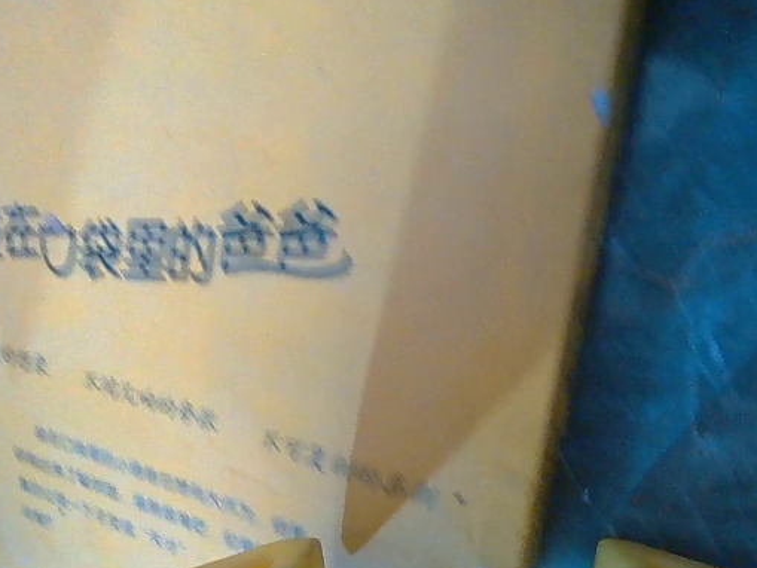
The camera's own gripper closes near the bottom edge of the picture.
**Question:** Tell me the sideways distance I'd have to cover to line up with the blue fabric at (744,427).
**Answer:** Right 3.9 centimeters

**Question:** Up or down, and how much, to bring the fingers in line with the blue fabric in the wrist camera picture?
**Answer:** Up 2.8 centimeters

